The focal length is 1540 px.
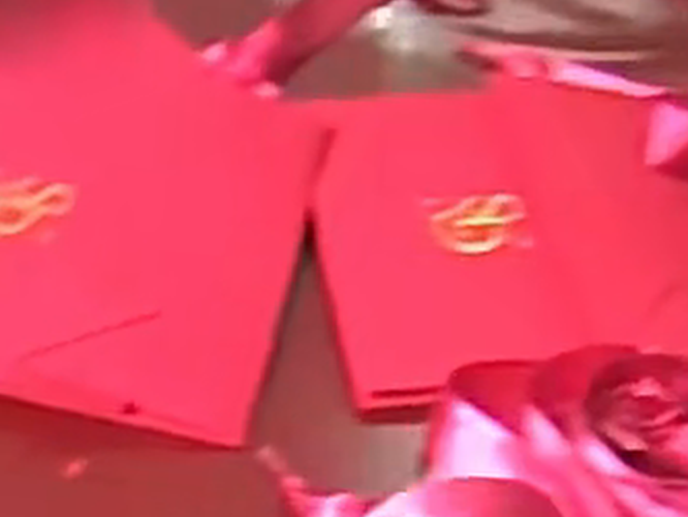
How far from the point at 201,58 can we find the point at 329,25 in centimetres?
5.5

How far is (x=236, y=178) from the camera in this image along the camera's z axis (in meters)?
0.51

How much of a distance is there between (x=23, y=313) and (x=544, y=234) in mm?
168

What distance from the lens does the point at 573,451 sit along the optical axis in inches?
16.68

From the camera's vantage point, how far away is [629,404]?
45.6cm

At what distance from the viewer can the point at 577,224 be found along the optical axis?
1.659 ft

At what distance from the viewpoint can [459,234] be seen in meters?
0.50

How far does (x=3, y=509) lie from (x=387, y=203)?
0.548 feet

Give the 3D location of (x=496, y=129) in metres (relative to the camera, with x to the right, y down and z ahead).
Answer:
(0.051, -0.044, 0.535)

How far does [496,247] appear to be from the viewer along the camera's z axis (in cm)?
49.9

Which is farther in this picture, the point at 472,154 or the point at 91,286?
the point at 472,154

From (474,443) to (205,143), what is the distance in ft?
0.51

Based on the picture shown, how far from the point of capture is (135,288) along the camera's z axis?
18.32 inches

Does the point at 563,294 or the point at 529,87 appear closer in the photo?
the point at 563,294

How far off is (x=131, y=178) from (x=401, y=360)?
0.11 m

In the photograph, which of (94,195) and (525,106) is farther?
(525,106)

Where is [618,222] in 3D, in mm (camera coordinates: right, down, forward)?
(88, -11, 508)

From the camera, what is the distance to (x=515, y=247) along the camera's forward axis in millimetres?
499

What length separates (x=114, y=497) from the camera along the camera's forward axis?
1.377 ft

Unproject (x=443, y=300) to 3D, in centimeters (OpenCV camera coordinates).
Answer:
(3.1, 1.3, 48.6)

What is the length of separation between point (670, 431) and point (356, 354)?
9.3 cm
